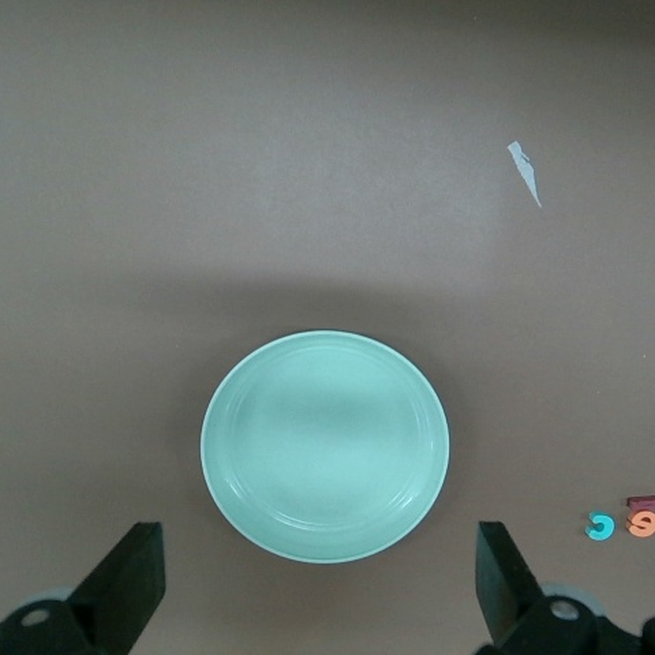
breadth of the green plate near [325, 429]: 0.197 m
the green plate near [325, 429] camera distance: 0.442 m
